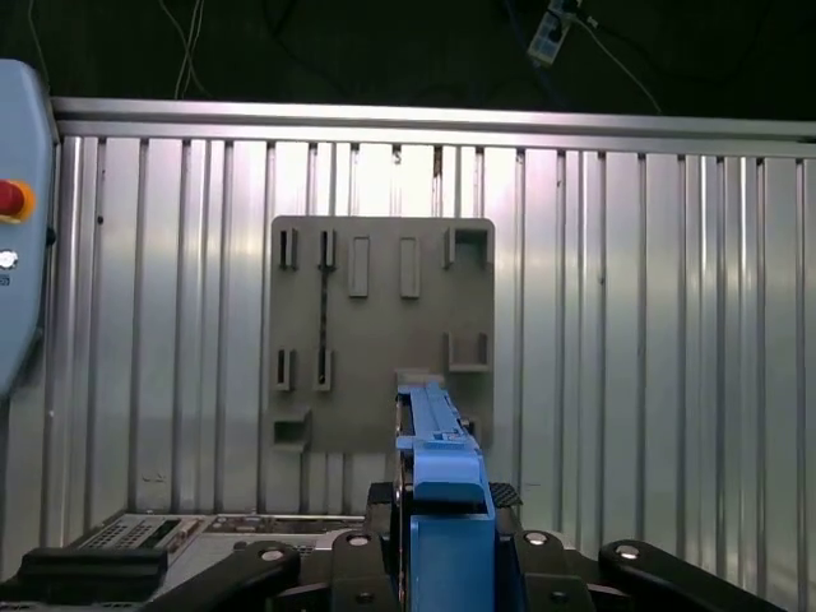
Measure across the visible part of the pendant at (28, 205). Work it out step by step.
Physical size ≈ 25.3 cm
Edge pixels: (28, 66), (28, 357)
Apparent size = 357 - 66 = 291 px
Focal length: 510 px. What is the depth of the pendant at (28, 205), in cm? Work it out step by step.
Depth = focal length · physical size / apparent size = 510 · 25.3 / 291 = 44.3 cm
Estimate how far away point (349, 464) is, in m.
0.475
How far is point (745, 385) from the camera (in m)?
0.488
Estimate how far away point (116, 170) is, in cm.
47.6
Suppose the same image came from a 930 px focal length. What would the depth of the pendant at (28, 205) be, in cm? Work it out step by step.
Depth = focal length · physical size / apparent size = 930 · 25.3 / 291 = 80.9 cm
